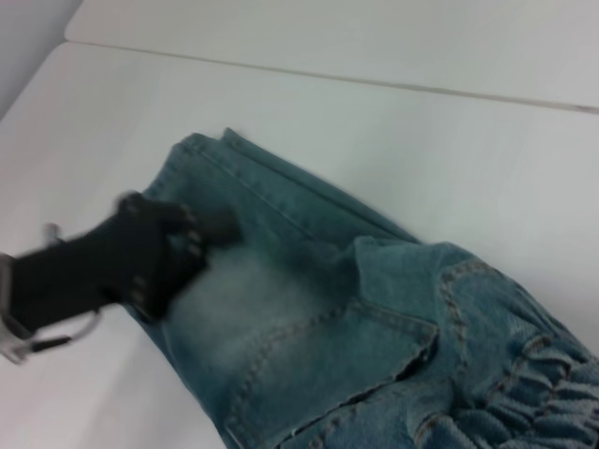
1. What is the distance between point (155,336) and point (7,57), measured point to point (cm)? Roughly is fine. Answer in JSON.
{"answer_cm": 53}
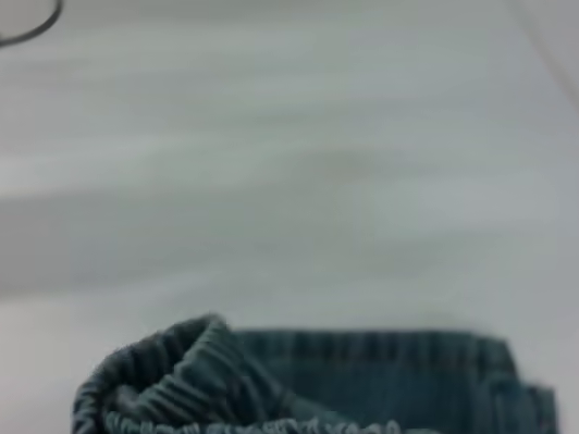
2. What is the distance between point (390,311) and point (197,119), measured point to point (cm)? Roughly is fine. Answer in JSON.
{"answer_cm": 17}
